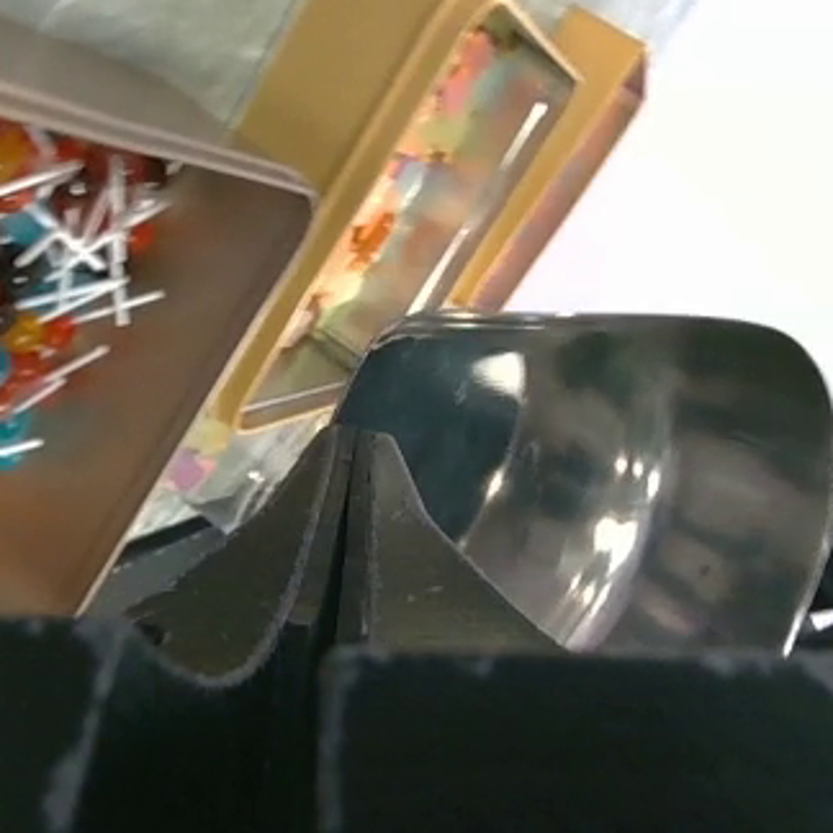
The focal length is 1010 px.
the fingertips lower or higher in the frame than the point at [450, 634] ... higher
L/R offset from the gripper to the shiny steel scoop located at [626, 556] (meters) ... right: 0.05
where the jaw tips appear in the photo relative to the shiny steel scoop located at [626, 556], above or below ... above
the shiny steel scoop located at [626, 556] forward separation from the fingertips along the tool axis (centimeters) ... 2
